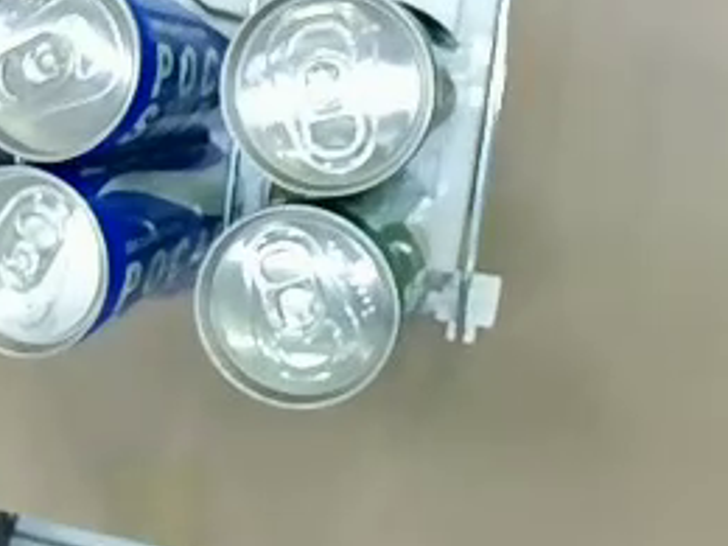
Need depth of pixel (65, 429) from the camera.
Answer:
approximately 427 millimetres
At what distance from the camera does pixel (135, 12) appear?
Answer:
approximately 248 millimetres
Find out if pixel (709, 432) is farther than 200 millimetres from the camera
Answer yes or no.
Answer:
yes
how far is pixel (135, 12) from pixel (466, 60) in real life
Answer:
approximately 150 millimetres
